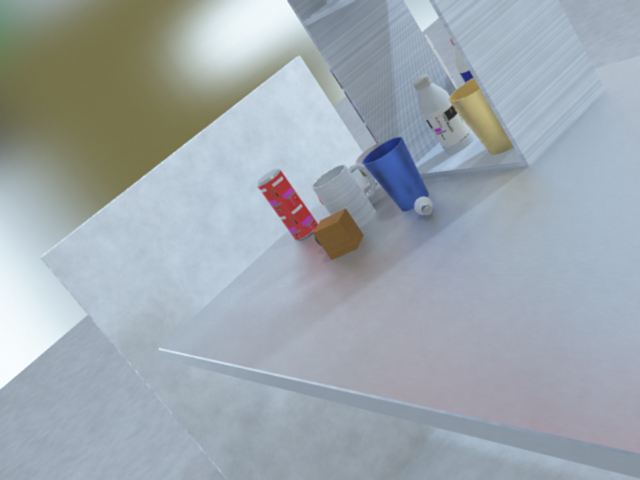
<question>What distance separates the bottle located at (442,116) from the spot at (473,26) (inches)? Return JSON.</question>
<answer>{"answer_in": 9.8}</answer>
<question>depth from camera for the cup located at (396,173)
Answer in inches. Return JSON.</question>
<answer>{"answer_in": 48.8}</answer>
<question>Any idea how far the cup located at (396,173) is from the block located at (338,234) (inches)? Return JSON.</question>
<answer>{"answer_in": 5.2}</answer>
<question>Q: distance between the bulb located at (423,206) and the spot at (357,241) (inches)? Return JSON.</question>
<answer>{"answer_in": 5.4}</answer>
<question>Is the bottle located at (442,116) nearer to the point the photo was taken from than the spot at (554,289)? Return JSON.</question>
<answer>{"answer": false}</answer>
